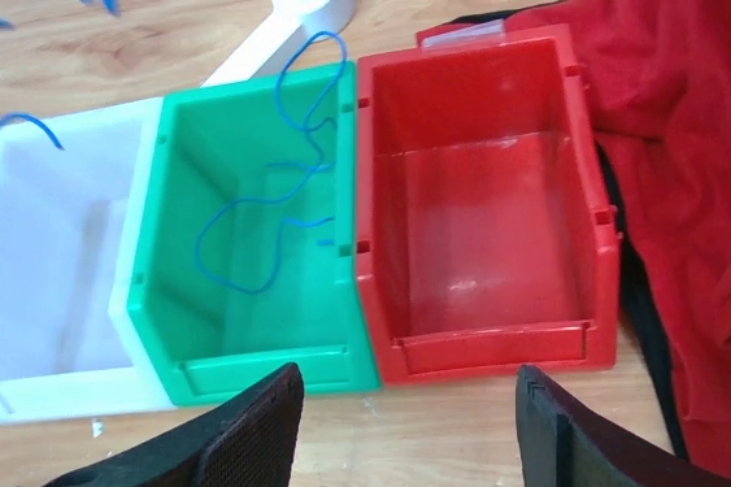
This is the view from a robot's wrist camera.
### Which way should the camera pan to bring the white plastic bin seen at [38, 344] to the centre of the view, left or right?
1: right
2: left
2

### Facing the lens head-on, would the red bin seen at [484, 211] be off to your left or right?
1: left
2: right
1

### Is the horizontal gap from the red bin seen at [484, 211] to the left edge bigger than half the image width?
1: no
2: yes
2

